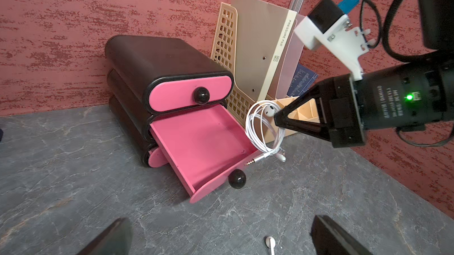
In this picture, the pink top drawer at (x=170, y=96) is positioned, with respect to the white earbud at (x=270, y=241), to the left.
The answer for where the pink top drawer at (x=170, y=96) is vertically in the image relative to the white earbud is up.
